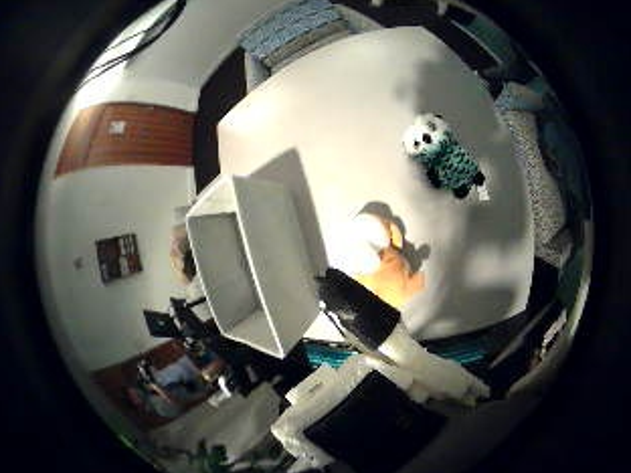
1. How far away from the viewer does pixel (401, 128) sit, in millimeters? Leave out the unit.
224
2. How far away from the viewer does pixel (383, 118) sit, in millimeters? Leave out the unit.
234
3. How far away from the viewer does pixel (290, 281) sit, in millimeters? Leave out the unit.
275
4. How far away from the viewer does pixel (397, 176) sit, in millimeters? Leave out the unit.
247
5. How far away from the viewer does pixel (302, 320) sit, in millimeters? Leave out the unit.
281
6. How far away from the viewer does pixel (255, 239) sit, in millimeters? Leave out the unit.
226
